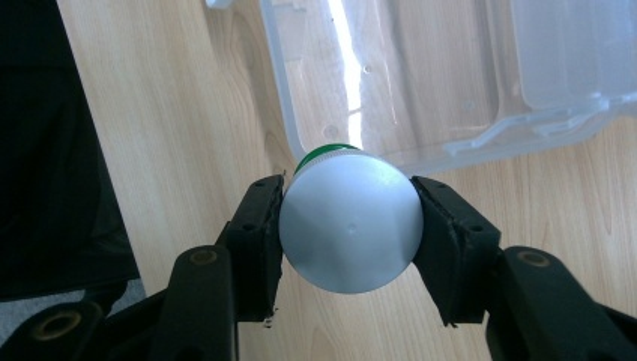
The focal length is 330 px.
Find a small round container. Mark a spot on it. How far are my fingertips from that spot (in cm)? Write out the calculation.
Where the fingertips would meet: at (343, 199), depth ≈ 11.2 cm
Small round container: at (350, 220), depth ≈ 8.2 cm
Ahead = object depth − fingertip depth = 8.2 − 11.2 = -3.0 cm
Right of the fingertips ≈ -0.1 cm
Down from the fingertips ≈ 0.3 cm
Total distance = √(ahead² + right² + down²) = √((-3.0)² + (-0.1)² + 0.3²) = 3.0 cm
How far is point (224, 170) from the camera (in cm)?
27.0
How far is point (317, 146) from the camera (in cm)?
27.2
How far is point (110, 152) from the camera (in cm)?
26.3
